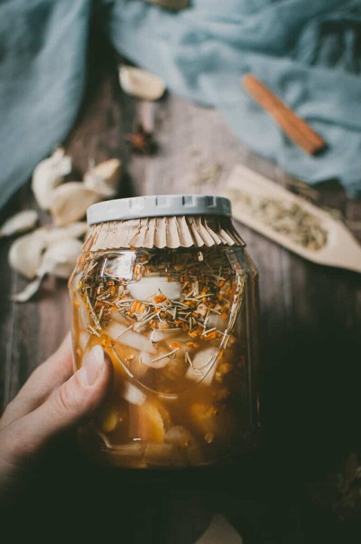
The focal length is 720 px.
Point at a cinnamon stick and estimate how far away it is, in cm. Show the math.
Location: (284, 116)
Edge pixels: (243, 75), (319, 150)
Span in the image = sqrt((319 - 243)^2 + (150 - 75)^2) = 107 px
True span ≈ 6.8 cm
Distance = focal length * true span / span in the image = 720 * 6.8 / 107 = 45.8 cm
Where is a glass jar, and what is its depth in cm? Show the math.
Location: (169, 332)
Edge pixels: (158, 197), (180, 465)
Span in the image = sqrt((180 - 158)^2 + (465 - 197)^2) = 269 px
True span ≈ 12.8 cm
Distance = focal length * true span / span in the image = 720 * 12.8 / 269 = 34.3 cm
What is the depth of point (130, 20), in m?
0.457
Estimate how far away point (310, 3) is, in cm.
45.3
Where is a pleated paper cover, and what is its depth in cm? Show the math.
Location: (163, 232)
Edge pixels: (87, 237), (234, 230)
Span in the image = sqrt((234 - 87)^2 + (237 - 230)^2) = 147 px
True span ≈ 7.0 cm
Distance = focal length * true span / span in the image = 720 * 7.0 / 147 = 34.3 cm
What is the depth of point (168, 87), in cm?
46.4
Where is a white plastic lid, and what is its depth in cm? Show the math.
Location: (158, 206)
Edge pixels: (87, 211), (230, 203)
Span in the image = sqrt((230 - 87)^2 + (211 - 203)^2) = 143 px
True span ≈ 6.8 cm
Distance = focal length * true span / span in the image = 720 * 6.8 / 143 = 34.2 cm
